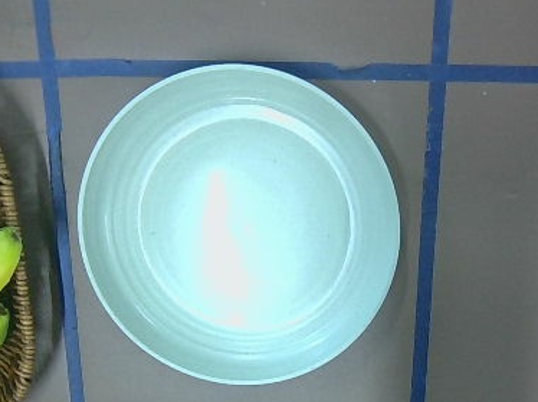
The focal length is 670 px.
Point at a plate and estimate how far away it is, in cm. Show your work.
Position in the image: (239, 224)
Opposite edges: (123, 109), (354, 339)
Size in pixels = sqrt((354 - 123)^2 + (339 - 109)^2) = 326 px
True size ≈ 19.7 cm
Depth = focal length * true size / size in pixels = 670 * 19.7 / 326 = 40.5 cm
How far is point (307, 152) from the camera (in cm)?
41.3
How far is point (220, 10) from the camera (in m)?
0.400
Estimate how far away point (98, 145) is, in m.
0.397
